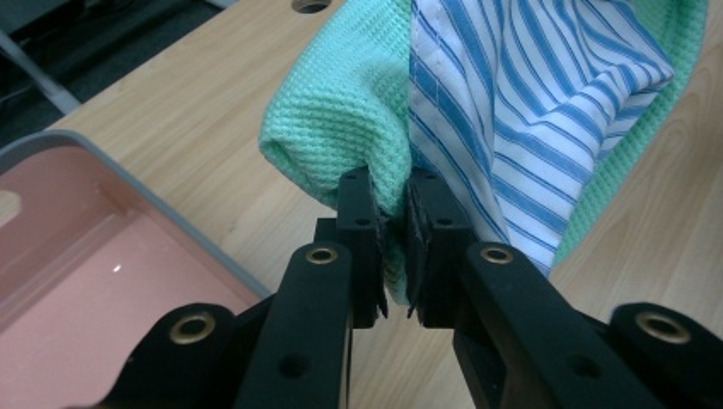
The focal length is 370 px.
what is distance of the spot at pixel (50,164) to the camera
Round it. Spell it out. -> Ten inches.
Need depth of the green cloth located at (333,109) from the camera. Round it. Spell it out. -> Four inches.
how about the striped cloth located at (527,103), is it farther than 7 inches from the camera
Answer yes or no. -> No.
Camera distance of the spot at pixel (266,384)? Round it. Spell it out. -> Two inches.
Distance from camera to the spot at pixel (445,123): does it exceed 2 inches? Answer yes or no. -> Yes.
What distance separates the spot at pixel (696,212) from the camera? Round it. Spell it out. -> Eleven inches.
